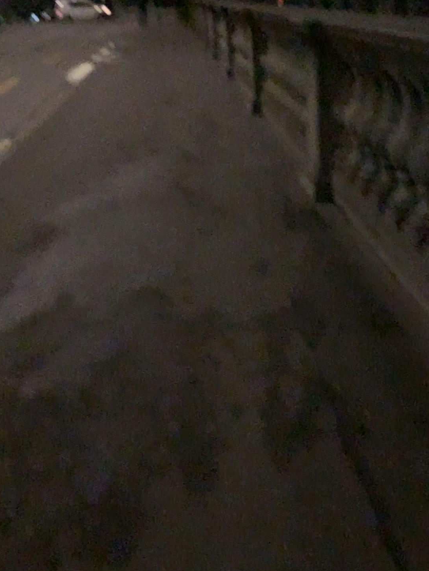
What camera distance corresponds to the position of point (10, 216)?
4139 mm

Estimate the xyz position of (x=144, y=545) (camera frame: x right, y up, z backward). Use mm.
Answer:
(-172, -637, -1606)

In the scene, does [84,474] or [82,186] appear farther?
[82,186]

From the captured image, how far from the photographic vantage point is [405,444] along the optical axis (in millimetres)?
1832

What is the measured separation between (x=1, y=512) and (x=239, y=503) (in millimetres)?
641

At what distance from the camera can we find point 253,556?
155cm

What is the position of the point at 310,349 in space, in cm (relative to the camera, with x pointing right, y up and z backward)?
(35, -23, -234)

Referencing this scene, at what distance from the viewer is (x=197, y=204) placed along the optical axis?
3998mm

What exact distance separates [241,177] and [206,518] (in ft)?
10.1

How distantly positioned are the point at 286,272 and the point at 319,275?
0.52 feet

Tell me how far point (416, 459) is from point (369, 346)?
0.60 meters

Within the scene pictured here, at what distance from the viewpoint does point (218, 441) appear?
6.36 feet

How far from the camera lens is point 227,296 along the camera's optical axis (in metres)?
2.79

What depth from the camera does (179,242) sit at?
3433mm

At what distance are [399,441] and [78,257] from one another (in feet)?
6.76

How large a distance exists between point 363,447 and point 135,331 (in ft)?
3.58

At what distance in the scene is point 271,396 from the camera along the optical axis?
2106 mm

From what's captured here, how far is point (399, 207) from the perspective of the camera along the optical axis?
282 cm

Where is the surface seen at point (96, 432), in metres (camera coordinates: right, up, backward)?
(-0.37, -0.46, -2.03)
